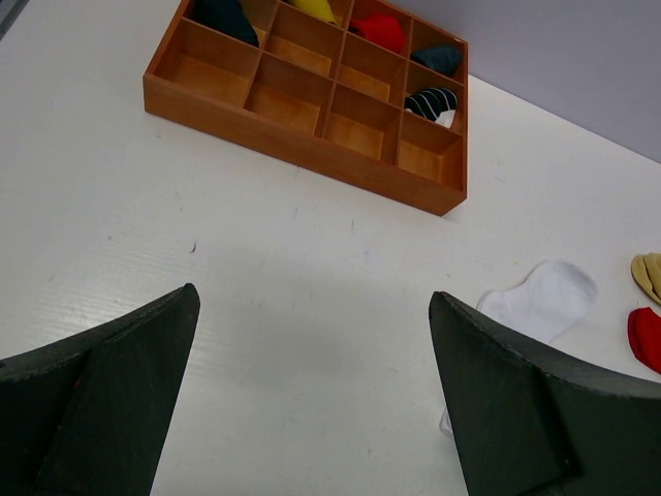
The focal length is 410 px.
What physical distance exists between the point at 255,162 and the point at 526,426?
0.385 m

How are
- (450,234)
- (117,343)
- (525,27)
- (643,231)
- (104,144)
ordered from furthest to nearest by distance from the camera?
(643,231)
(525,27)
(450,234)
(104,144)
(117,343)

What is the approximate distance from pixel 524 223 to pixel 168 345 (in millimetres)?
519

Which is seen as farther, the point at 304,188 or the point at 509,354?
the point at 304,188

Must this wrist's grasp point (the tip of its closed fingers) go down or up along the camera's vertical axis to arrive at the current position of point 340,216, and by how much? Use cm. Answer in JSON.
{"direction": "up", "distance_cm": 5.4}

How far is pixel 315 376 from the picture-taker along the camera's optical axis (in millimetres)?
366

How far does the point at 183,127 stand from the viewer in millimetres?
407

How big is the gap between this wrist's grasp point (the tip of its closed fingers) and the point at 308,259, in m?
0.256

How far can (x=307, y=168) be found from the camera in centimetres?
44.0

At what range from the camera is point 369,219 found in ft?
1.468

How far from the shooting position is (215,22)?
0.435 meters

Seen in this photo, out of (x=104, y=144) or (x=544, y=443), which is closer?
(x=544, y=443)

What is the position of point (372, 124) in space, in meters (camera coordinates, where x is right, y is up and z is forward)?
(0.052, 0.152, 0.487)

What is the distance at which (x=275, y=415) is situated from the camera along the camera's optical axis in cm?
34.3

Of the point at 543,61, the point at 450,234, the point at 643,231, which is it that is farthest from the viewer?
the point at 643,231

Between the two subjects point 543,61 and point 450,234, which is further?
point 543,61

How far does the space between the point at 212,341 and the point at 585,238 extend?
20.65 inches

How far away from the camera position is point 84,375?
3.21 inches

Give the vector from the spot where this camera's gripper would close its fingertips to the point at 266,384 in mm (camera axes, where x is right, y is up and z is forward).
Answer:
(-48, -99, 200)

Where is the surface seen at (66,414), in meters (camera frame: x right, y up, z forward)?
(-0.050, -0.031, 0.076)

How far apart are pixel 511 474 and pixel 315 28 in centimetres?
50.6

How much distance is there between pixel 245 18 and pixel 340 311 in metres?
0.341

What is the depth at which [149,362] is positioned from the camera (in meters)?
0.110

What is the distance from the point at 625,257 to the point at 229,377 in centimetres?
58.3

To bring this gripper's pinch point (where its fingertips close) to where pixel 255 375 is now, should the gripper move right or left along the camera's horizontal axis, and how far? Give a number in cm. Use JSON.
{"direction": "left", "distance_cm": 5.7}

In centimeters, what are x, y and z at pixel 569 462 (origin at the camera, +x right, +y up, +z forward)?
(3.8, -3.4, 6.4)

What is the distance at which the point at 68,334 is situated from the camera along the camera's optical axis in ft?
1.020
